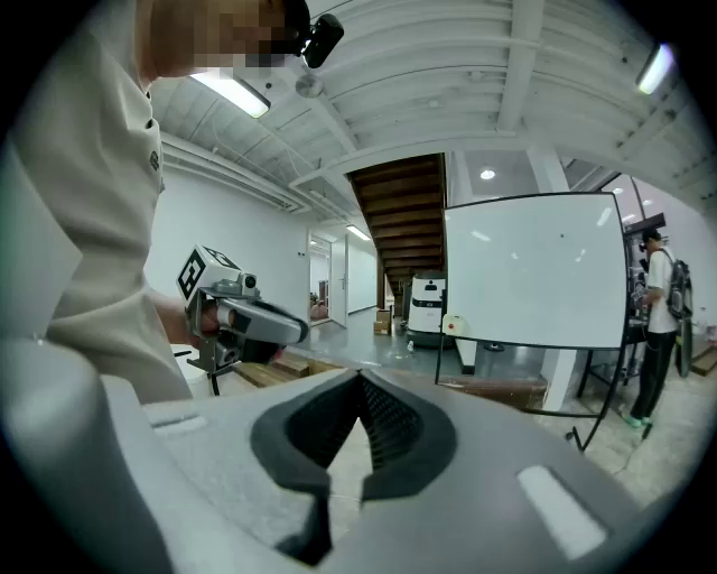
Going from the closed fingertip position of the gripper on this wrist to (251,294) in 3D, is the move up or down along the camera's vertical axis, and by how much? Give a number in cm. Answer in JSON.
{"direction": "up", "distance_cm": 4.1}

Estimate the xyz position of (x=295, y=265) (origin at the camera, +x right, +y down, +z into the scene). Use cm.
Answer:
(-122.5, -39.6, 306.3)

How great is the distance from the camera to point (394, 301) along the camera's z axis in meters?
4.277

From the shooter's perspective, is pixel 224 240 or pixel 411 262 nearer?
pixel 224 240

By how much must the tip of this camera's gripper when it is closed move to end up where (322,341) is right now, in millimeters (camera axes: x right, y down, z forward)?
(-590, 817, 2448)

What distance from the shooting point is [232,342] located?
189 millimetres

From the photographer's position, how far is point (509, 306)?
0.802m

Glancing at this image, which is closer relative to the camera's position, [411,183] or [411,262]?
[411,183]

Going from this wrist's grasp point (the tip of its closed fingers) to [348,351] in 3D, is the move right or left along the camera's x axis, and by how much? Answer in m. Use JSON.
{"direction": "left", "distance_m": 0.141}

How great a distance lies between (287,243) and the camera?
2881 millimetres

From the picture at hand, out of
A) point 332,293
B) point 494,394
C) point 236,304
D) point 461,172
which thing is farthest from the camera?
point 332,293

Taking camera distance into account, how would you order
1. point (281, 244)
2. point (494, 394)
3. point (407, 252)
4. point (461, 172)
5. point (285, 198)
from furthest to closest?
point (407, 252)
point (281, 244)
point (285, 198)
point (461, 172)
point (494, 394)

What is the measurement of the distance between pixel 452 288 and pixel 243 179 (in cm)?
268.0

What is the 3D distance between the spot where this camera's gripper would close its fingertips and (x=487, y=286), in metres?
1.115

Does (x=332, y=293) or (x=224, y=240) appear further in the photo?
(x=332, y=293)

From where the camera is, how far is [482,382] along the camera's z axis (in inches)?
47.59

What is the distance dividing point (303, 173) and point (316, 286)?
342.1 centimetres

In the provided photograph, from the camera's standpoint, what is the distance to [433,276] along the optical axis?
2.197 metres

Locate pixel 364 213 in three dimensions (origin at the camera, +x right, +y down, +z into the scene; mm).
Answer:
(74, -1177, 2616)

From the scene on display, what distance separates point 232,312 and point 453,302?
1.167 m

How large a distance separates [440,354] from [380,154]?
206.6 centimetres

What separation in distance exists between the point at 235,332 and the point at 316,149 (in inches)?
95.70

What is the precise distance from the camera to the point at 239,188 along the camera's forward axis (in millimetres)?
1903

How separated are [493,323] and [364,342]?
1947 mm

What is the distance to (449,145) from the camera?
135.3 cm

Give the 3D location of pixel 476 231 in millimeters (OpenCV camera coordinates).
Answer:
(745, -349, 930)

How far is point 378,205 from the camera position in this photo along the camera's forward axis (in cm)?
251.3
